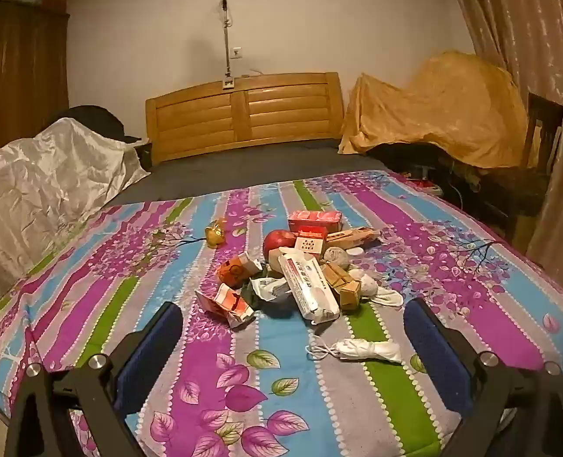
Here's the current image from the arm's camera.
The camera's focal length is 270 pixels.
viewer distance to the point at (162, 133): 1.85 m
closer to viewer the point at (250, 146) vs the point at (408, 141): the point at (408, 141)
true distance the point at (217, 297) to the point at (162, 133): 1.85 m
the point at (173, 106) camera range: 1.80 m
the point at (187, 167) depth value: 1.58 m
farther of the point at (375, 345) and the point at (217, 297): the point at (217, 297)
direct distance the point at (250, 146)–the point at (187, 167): 0.54 m
